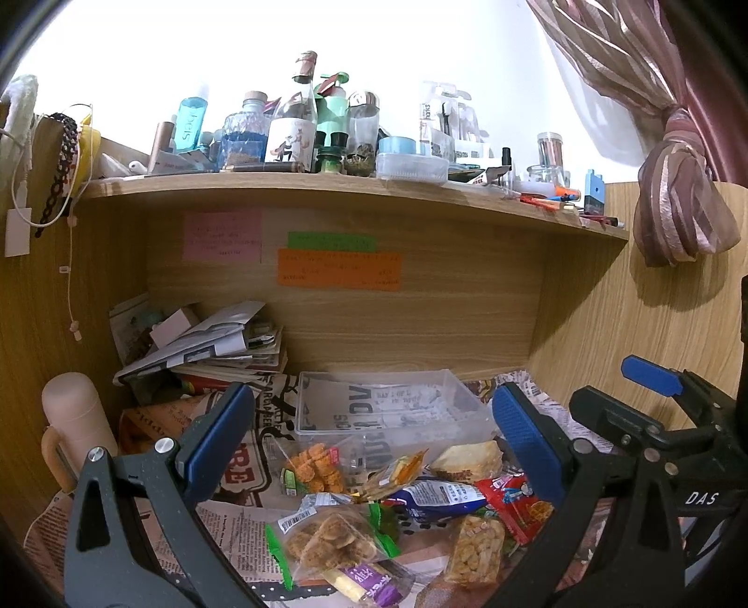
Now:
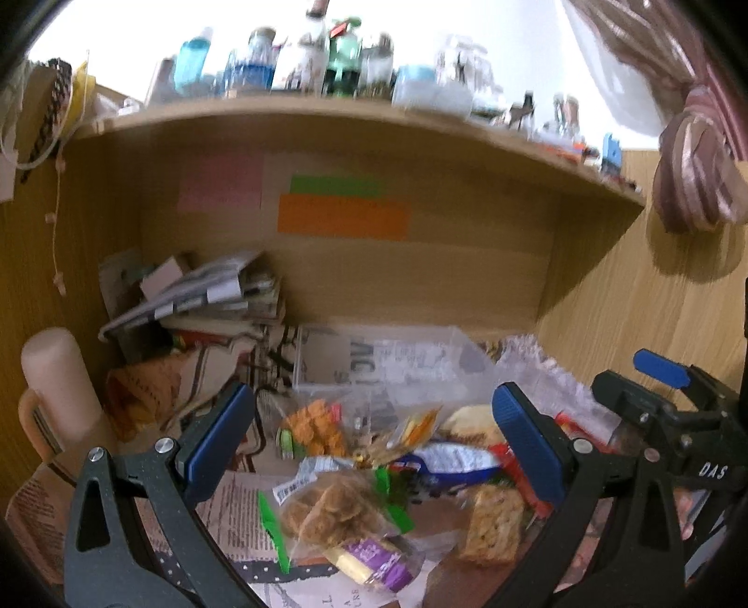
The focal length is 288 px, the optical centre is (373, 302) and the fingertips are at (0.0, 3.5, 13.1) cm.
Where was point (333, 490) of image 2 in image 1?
[330, 522]
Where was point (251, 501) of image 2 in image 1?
[259, 531]
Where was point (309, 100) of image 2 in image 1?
[300, 175]
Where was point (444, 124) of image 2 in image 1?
[424, 192]
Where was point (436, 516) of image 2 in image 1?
[426, 544]
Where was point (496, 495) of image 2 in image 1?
[479, 525]
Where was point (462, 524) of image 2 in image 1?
[449, 552]
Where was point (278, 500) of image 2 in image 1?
[283, 530]
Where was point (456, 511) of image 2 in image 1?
[445, 540]
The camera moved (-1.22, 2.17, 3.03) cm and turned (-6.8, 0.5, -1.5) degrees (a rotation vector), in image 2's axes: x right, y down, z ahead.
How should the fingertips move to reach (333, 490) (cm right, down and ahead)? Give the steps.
Same point in image 1: (330, 522)
Lens distortion: too large to triangulate
Depth by eye ≈ 16.2 cm
Right of the camera ≈ -2.7 cm
Down from the camera ≈ 12.7 cm
From the fingertips = (right, down, depth) - fingertips = (-2.7, 12.7, 16.2) - (0.0, 3.5, 13.1) = (-2.7, 9.2, 3.1) cm
Between the fingers? no
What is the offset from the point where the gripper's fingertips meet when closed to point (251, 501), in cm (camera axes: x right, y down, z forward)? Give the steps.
Same point in image 1: (259, 531)
Lens distortion: too large to triangulate
Depth by eye ≈ 19.5 cm
Right of the camera ≈ -10.9 cm
Down from the camera ≈ 17.8 cm
From the fingertips = (right, down, depth) - fingertips = (-10.9, 17.8, 19.5) - (0.0, 3.5, 13.1) = (-10.9, 14.3, 6.4) cm
Between the fingers? no
